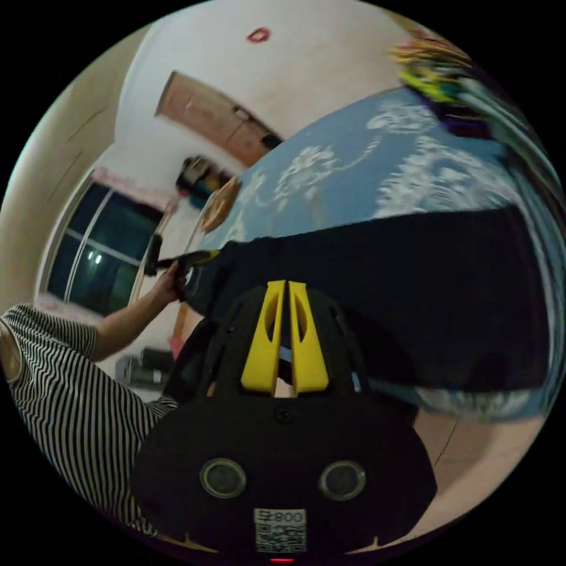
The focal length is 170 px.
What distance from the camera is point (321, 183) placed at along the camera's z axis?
367 mm

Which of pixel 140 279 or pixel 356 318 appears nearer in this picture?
pixel 356 318

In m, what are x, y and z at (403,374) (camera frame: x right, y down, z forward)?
(0.131, 0.092, 0.144)

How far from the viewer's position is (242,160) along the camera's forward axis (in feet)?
7.506

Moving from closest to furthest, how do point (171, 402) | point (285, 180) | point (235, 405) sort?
1. point (235, 405)
2. point (171, 402)
3. point (285, 180)

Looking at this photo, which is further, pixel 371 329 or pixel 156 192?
pixel 156 192

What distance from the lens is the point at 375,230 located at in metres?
0.225

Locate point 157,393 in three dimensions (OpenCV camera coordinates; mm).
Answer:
(-2095, 1675, 1918)

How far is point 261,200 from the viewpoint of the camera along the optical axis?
587mm

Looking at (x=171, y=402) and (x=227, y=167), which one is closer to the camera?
(x=171, y=402)

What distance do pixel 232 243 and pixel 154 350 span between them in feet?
9.726

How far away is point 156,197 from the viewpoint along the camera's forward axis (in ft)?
7.305

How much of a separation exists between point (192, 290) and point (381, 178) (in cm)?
80.2

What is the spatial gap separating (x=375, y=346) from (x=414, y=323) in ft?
0.180

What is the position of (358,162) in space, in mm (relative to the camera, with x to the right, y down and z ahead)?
(170, -298, 298)

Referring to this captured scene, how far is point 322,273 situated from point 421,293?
15.4 cm

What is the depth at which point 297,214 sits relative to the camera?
1.283 ft

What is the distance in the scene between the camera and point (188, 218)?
2797 millimetres

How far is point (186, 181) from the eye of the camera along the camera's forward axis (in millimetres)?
2192

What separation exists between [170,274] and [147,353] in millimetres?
2785

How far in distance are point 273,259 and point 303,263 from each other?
0.088m

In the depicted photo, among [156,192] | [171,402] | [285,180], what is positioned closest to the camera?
[171,402]

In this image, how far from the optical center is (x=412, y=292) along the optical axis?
16.6 centimetres
